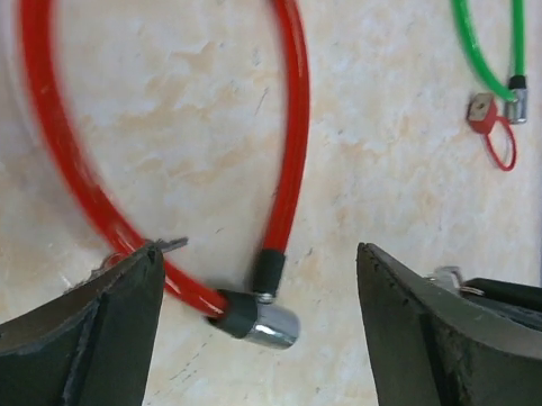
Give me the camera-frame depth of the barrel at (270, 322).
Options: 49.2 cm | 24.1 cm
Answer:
24.1 cm
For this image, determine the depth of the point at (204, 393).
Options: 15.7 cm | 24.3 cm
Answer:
24.3 cm
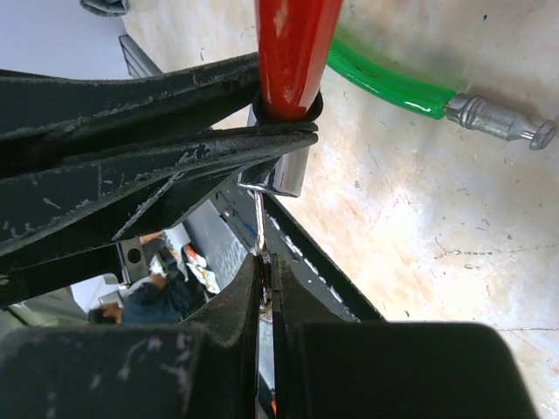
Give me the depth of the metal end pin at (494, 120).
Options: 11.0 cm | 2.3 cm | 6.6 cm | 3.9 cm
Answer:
11.0 cm
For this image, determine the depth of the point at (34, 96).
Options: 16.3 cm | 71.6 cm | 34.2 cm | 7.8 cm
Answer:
7.8 cm
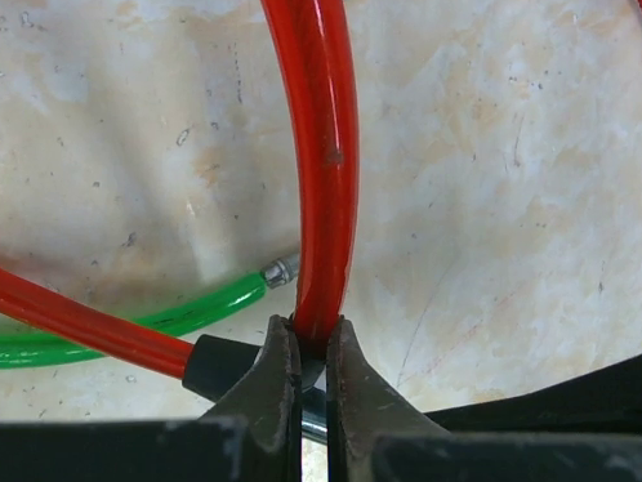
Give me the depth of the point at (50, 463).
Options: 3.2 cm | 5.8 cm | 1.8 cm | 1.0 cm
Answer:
3.2 cm
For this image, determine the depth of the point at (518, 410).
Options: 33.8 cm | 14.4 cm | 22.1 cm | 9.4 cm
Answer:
14.4 cm
